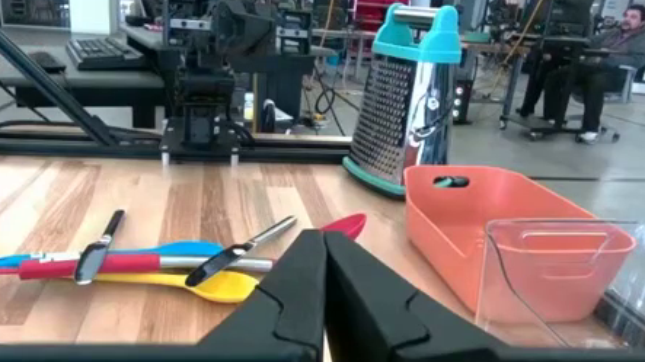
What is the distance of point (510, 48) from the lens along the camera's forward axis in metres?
4.943

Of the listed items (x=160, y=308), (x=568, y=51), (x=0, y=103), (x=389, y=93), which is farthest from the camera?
(x=568, y=51)

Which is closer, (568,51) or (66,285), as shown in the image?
(66,285)

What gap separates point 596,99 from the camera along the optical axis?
15.814ft

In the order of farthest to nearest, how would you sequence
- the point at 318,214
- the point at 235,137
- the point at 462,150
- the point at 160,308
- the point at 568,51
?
the point at 568,51 → the point at 462,150 → the point at 235,137 → the point at 318,214 → the point at 160,308

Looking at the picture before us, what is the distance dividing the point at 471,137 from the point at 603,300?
4538 millimetres

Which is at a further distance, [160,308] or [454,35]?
[454,35]

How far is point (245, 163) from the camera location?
30.17 inches

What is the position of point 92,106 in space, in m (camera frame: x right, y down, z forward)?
(-0.504, -0.162, 0.989)

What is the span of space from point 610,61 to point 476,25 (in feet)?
4.307

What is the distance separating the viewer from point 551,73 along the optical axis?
195.01 inches

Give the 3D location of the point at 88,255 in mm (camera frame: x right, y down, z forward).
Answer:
(-199, 63, 386)

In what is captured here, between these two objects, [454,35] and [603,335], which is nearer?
[603,335]

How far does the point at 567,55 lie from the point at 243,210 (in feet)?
16.639

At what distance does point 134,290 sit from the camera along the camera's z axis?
40.0 centimetres

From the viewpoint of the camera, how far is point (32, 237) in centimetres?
46.7

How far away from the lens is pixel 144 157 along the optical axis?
2.409 ft

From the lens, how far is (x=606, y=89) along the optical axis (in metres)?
4.775

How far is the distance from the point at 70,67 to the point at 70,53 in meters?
0.118

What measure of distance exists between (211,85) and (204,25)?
161mm

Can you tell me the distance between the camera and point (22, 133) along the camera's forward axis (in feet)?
2.429

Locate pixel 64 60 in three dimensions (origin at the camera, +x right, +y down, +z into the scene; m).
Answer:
(-0.637, -0.299, 1.106)

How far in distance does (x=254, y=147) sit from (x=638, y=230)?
1.797ft
